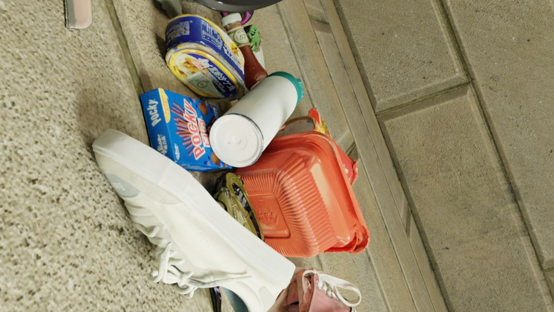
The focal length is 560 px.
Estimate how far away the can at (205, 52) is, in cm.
73.1
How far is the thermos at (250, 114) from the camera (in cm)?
75.6
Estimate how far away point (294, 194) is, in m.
0.687
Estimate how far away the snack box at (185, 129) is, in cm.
66.4
